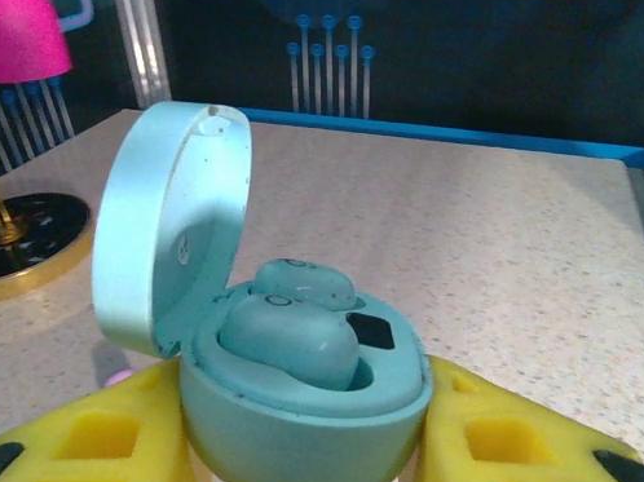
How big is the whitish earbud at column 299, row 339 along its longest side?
2.1 cm.
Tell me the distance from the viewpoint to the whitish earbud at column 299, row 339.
7.1 cm.
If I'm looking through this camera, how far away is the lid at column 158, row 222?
6.0 cm.
